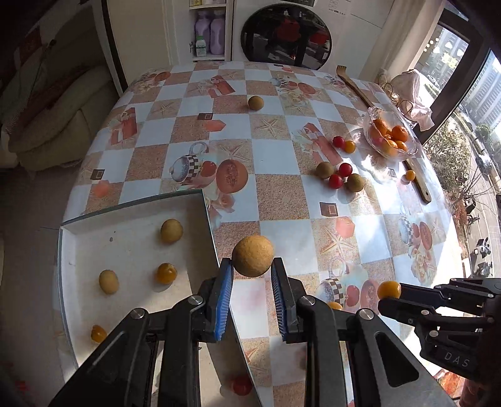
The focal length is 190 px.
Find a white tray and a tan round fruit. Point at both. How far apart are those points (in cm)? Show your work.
White tray: pixel (119, 238), depth ~ 19.6 cm
Tan round fruit: pixel (253, 255), depth ~ 11.2 cm
Difference across the image ~ 16.4 cm
Depth difference = 19.6 - 11.2 = 8.4 cm
Distance = sqrt(difference across the image**2 + depth difference**2) = sqrt(16.4**2 + 8.4**2) = 18.4 cm
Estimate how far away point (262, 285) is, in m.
0.197
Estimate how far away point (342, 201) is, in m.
0.247
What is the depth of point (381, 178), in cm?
27.4
